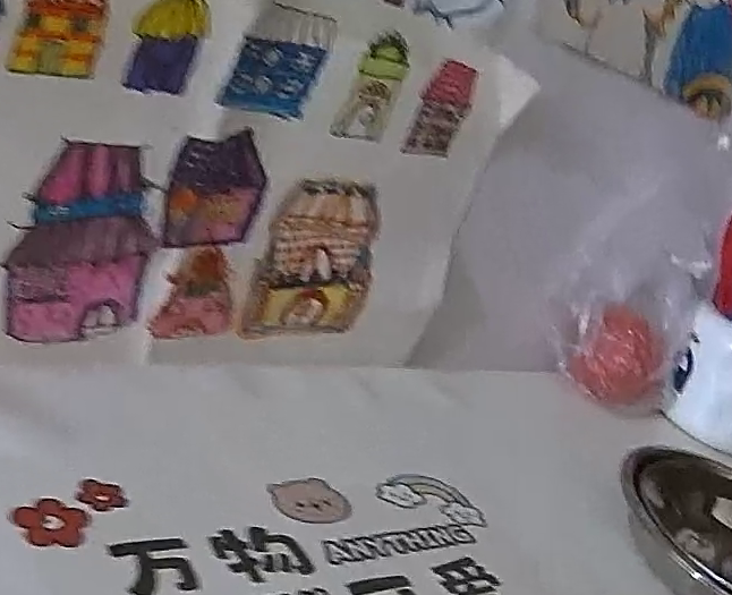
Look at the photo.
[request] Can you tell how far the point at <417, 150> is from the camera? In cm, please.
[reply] around 50.9 centimetres
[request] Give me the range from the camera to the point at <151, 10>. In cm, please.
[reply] around 38.1 centimetres
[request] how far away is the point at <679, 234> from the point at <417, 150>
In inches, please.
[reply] around 10.3 inches
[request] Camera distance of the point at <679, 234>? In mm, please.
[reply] around 649 millimetres
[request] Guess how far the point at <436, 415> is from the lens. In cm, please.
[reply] around 52.3 centimetres
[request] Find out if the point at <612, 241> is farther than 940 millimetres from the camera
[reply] no
